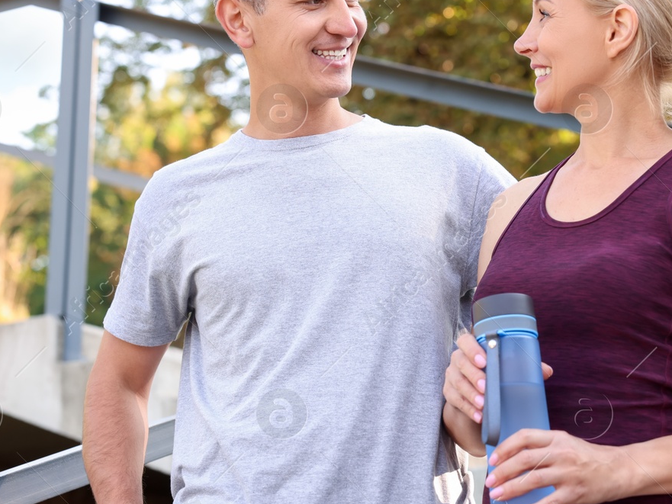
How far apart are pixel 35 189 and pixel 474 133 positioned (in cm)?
453

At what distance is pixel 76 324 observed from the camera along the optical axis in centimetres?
390

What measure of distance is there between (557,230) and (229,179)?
2.13 ft

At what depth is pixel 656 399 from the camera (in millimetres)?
1516

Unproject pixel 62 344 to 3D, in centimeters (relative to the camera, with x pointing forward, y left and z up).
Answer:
(391, 94, -32)

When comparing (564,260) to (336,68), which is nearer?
(564,260)

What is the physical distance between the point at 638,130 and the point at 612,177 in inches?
3.6

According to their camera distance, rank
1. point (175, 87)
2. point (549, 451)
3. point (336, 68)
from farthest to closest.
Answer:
point (175, 87)
point (336, 68)
point (549, 451)

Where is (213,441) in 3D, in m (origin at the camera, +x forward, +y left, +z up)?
(1.87, 0.20, -0.32)

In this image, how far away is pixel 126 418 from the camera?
217 cm

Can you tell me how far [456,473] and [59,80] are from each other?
2.63 metres

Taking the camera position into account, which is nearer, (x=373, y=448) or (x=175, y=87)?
(x=373, y=448)

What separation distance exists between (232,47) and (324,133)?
2.24m

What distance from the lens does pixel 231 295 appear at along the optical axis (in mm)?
1918

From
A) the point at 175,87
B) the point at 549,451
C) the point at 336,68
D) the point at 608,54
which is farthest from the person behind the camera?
the point at 175,87

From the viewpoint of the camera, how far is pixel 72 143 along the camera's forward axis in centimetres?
396

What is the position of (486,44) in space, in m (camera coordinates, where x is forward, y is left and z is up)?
(7.71, -1.05, 1.45)

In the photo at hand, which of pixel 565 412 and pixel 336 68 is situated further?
pixel 336 68

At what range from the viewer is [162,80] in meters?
10.4

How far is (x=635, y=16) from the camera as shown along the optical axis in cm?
166

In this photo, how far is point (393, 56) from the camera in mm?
8297

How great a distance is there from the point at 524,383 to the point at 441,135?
661mm

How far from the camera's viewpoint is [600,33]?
1.68m
